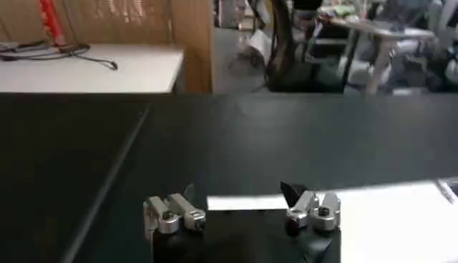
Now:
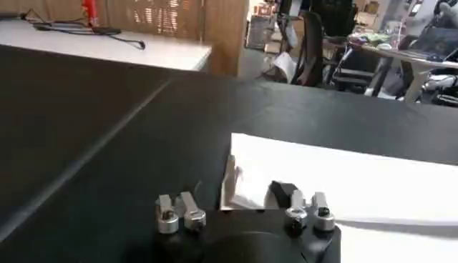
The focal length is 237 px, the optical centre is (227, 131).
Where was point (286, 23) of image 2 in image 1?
[256, 1]
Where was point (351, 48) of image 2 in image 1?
[320, 23]
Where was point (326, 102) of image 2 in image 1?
[293, 110]
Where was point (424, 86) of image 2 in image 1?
[391, 54]
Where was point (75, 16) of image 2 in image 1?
[39, 37]
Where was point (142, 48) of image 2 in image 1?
[115, 68]
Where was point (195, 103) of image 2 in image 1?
[174, 135]
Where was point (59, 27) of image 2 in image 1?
[24, 53]
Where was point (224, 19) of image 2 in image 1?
[191, 22]
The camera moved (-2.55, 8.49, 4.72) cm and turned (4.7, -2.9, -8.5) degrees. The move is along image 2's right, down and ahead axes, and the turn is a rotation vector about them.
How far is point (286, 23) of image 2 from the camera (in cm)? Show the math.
In image 1: (256, 1)
Lens distortion: small
With the camera's turn undone = (256, 1) rotated by (-4.7, 2.9, 8.5) degrees = (284, 30)
Disparity in y = 30 - 23 = 7 px, too small to triangulate
Depth ≈ 357.5 cm
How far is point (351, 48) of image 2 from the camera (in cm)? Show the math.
In image 1: (320, 23)
Lens distortion: small
With the camera's turn undone = (320, 23) rotated by (-4.7, 2.9, 8.5) degrees = (344, 59)
Disparity in y = 59 - 48 = 11 px
Pixels from centre = 59 - 131 = -72 px
Depth = (focal length * move down - pixels from centre * move ahead) / disparity = (237 * 8.49 - (-72) * 4.72) / 11 = (2012.13 - (-339.84)) / 11 = 2351.97 / 11 = 213.8 cm
